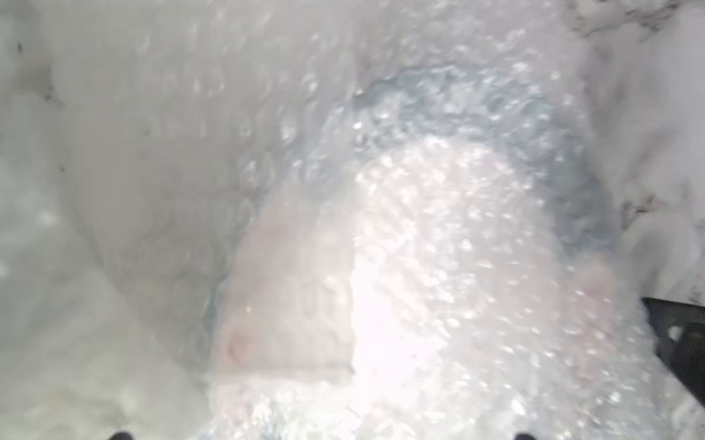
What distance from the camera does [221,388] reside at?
0.140 metres

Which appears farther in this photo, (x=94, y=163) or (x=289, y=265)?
(x=289, y=265)

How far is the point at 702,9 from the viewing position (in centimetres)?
25.8

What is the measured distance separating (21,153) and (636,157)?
252mm

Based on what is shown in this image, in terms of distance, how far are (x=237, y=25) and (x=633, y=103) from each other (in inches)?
7.66

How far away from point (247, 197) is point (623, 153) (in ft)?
0.608

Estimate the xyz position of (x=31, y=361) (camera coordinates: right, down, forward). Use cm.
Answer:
(-7.9, 3.2, 11.3)

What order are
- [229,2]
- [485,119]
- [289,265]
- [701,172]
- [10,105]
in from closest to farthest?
1. [10,105]
2. [229,2]
3. [289,265]
4. [485,119]
5. [701,172]

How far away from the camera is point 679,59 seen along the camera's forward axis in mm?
252

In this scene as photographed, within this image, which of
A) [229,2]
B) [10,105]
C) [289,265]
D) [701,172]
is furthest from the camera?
[701,172]

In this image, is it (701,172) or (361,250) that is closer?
(361,250)

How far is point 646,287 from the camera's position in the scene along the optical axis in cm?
25.9

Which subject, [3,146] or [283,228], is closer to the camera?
[3,146]

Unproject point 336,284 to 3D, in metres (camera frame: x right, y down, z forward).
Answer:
(-0.006, 0.019, 0.155)

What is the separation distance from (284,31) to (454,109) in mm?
65

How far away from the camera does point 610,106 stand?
22.5 centimetres

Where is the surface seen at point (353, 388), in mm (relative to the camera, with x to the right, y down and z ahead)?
(-1, 51, 163)

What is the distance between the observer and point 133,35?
0.114 m

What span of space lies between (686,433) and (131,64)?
34.0cm

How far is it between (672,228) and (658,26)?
0.096m

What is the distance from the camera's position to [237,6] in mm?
127

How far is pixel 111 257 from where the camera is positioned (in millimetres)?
119

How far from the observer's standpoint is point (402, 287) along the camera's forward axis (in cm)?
16.5
